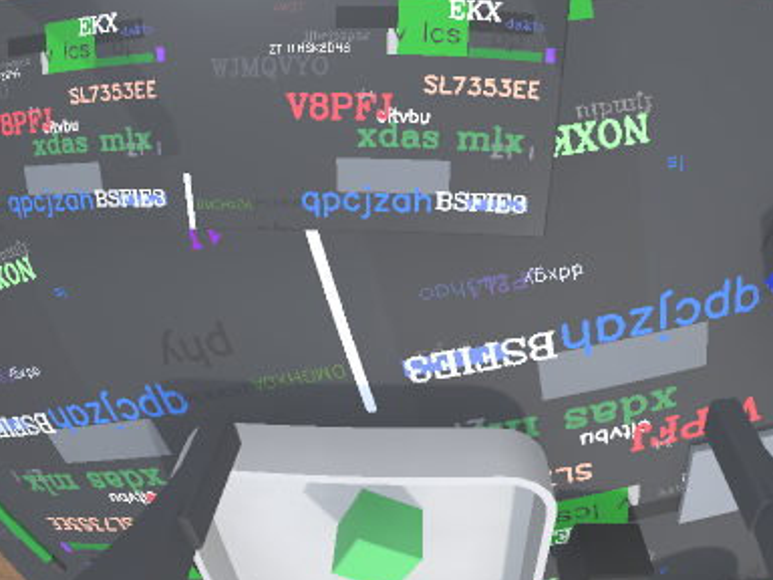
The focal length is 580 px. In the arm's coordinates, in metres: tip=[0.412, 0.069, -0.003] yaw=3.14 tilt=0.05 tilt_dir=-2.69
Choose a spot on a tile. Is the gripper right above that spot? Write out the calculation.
Tile: at (709, 482)
Where the gripper would land: (456, 261)
Offset right in the picture ≈ 0.119 m
Offset up in the picture ≈ -0.124 m
Picture right, in the arm's axes = (cos(yaw), sin(yaw)) = (cos(3.14), sin(3.14)) = (-1.000, 0.002)
Picture up, in the arm's axes = (-sin(yaw), cos(yaw)) = (-0.002, -1.000)
Move = offset right × picture right + offset up × picture up = 0.119 × (-1.000, 0.002) + (-0.124) × (-0.002, -1.000) = (-0.119, 0.124) m
Goal = tip + move = (0.412, 0.069) + (-0.119, 0.124) = (0.293, 0.193) m
Length of the move = √((-0.119)² + 0.124²) = 0.172 m
Lined up (within 0.02 m)? 0.172 ≥ 0.02, so no
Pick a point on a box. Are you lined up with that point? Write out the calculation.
Box: at (226, 15)
Where the gripper would land: (456, 261)
Offset right in the picture ≈ -0.060 m
Offset up in the picture ≈ 0.089 m
Picture right, in the arm's axes = (cos(yaw), sin(yaw)) = (cos(3.14), sin(3.14)) = (-1.000, 0.002)
Picture up, in the arm's axes = (-sin(yaw), cos(yaw)) = (-0.002, -1.000)
Move = offset right × picture right + offset up × picture up = -0.060 × (-1.000, 0.002) + 0.089 × (-0.002, -1.000) = (0.060, -0.089) m
Goal = tip + move = (0.412, 0.069) + (0.060, -0.089) = (0.472, -0.020) m
Length of the move = √(0.060² + (-0.089)²) = 0.107 m
Lined up (within 0.02 m)? 0.107 ≥ 0.02, so no
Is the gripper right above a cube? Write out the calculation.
Cube: at (379, 540)
Where the gripper would land: (456, 261)
Offset right in the picture ≈ -0.039 m
Offset up in the picture ≈ -0.112 m
Picture right, in the arm's axes = (cos(yaw), sin(yaw)) = (cos(3.14), sin(3.14)) = (-1.000, 0.002)
Picture up, in the arm's axes = (-sin(yaw), cos(yaw)) = (-0.002, -1.000)
Move = offset right × picture right + offset up × picture up = -0.039 × (-1.000, 0.002) + (-0.112) × (-0.002, -1.000) = (0.039, 0.112) m
Goal = tip + move = (0.412, 0.069) + (0.039, 0.112) = (0.451, 0.181) m
Length of the move = √(0.039² + 0.112²) = 0.119 m
Lined up (within 0.02 m)? 0.119 ≥ 0.02, so no
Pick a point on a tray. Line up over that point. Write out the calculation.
Tray: at (464, 538)
Where the gripper would land: (456, 261)
Offset right in the picture ≈ -0.003 m
Offset up in the picture ≈ -0.148 m
Picture right, in the arm's axes = (cos(yaw), sin(yaw)) = (cos(3.14), sin(3.14)) = (-1.000, 0.002)
Picture up, in the arm's axes = (-sin(yaw), cos(yaw)) = (-0.002, -1.000)
Move = offset right × picture right + offset up × picture up = -0.003 × (-1.000, 0.002) + (-0.148) × (-0.002, -1.000) = (0.003, 0.148) m
Goal = tip + move = (0.412, 0.069) + (0.003, 0.148) = (0.415, 0.217) m
Length of the move = √(0.003² + 0.148²) = 0.148 m
Lined up to begin with (within 0.02 m)? 0.148 ≥ 0.02, so no
